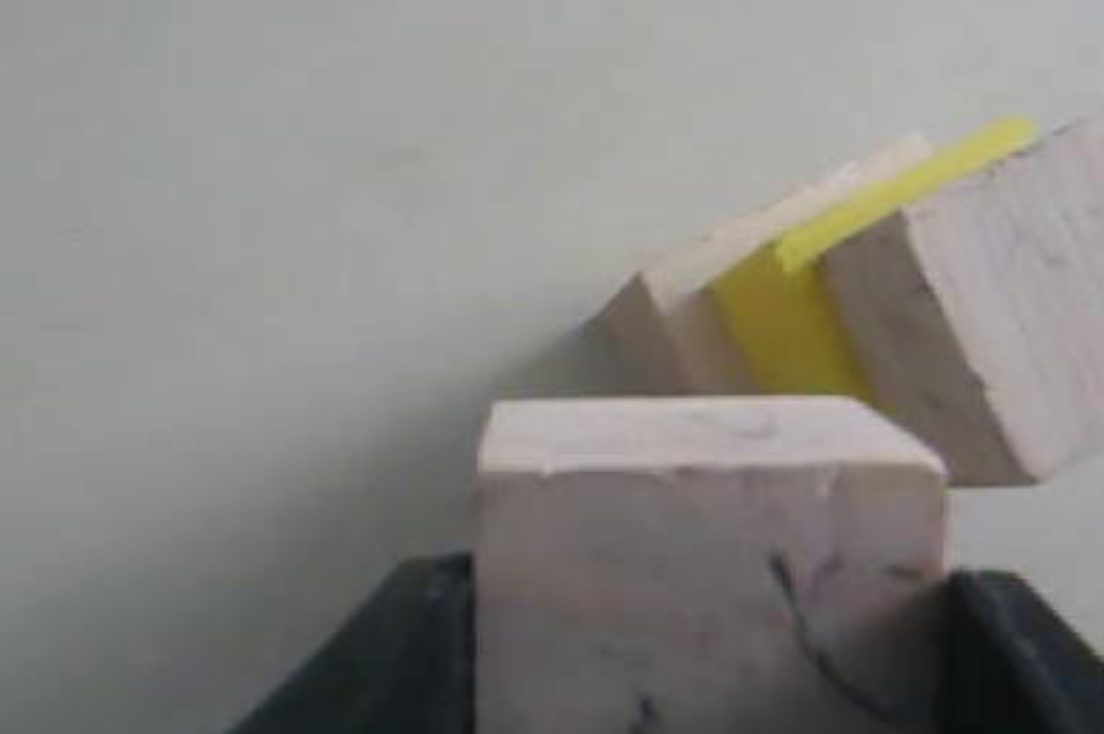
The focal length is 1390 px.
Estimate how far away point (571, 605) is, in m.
0.112
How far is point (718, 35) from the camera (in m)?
0.422
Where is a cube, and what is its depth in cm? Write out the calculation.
Pixel: (710, 571)
Opposite edges: (478, 660), (936, 660)
Apparent size = 936 - 478 = 458 px
True size ~ 3.8 cm
Depth = focal length * true size / apparent size = 1390 * 3.8 / 458 = 11.5 cm
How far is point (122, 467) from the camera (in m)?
0.371
